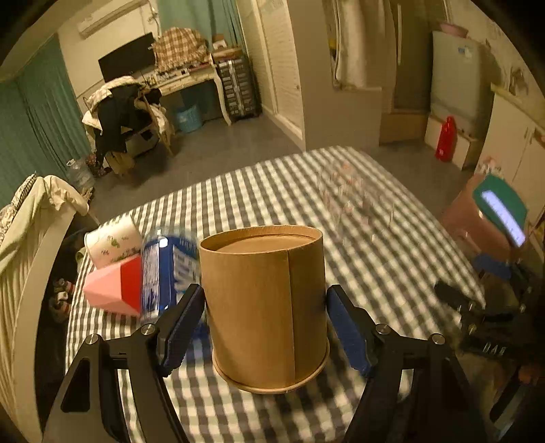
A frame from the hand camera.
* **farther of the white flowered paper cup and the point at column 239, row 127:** the point at column 239, row 127
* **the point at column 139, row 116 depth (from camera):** 1.253 meters
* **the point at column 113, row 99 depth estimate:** 0.925 meters
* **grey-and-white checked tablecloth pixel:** column 368, row 266
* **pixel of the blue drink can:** column 164, row 273
